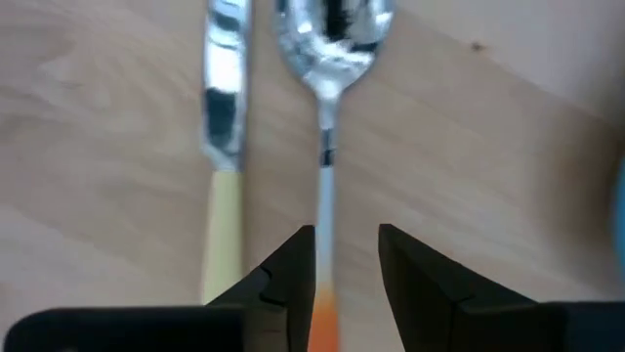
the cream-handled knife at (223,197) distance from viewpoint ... 13.0cm
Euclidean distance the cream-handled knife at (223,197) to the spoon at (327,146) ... 4.8cm
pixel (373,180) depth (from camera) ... 13.6cm
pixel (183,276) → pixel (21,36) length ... 11.9cm
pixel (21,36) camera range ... 12.8cm
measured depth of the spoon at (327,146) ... 13.2cm
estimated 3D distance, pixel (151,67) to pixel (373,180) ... 10.4cm
